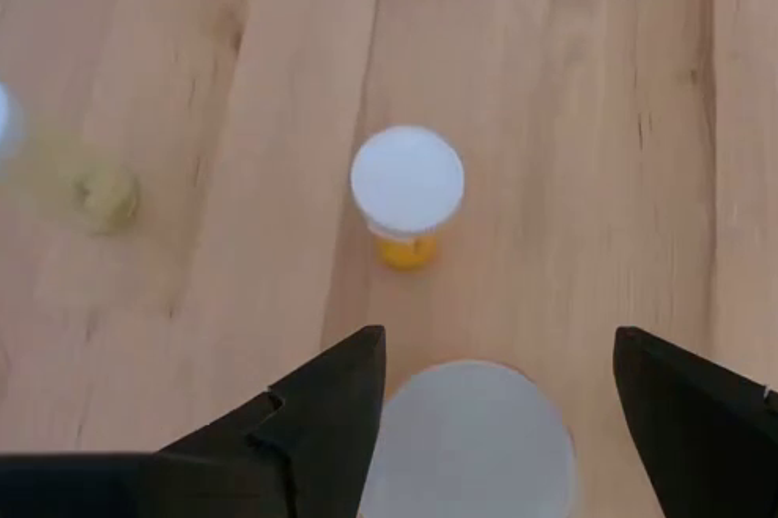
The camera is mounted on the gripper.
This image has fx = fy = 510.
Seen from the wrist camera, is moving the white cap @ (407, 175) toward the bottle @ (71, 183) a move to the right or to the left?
left
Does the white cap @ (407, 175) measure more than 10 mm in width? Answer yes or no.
Yes.
